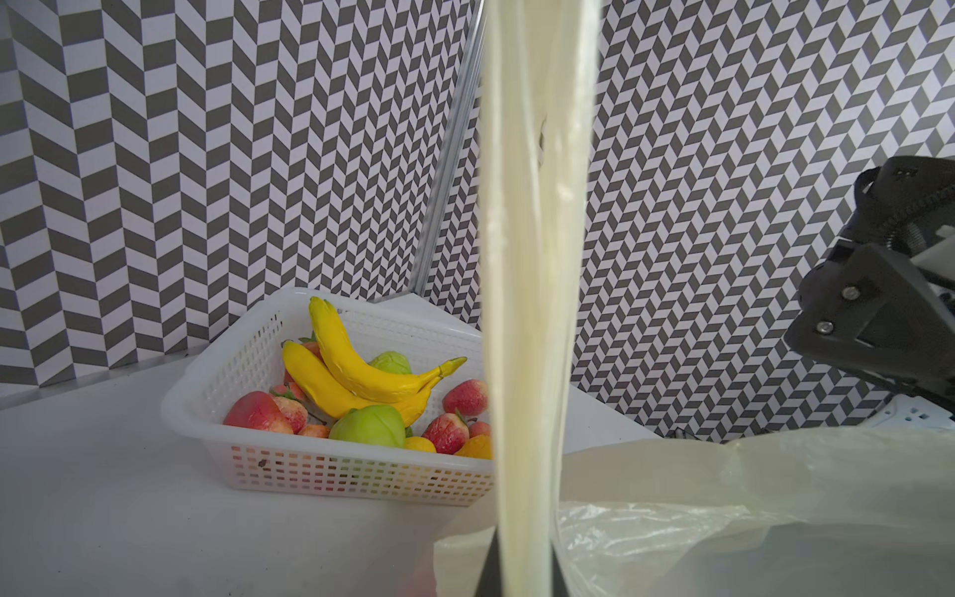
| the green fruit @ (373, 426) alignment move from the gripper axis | 13.4 centimetres to the left; 14.2 centimetres down |
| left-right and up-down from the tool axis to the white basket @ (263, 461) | 21.4 centimetres to the left; 14.0 centimetres down |
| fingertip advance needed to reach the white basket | 15.0 centimetres |
